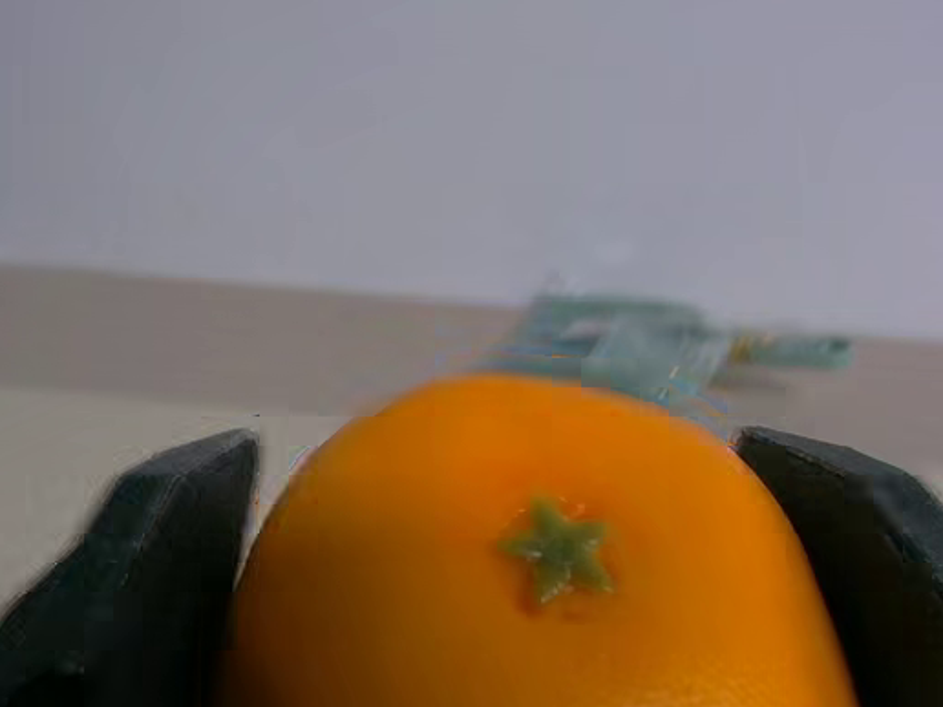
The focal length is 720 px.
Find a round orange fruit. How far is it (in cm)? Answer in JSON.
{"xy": [530, 605], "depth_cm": 6.4}
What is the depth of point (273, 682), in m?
0.07
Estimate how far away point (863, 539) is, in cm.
7.0
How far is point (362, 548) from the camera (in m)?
0.07
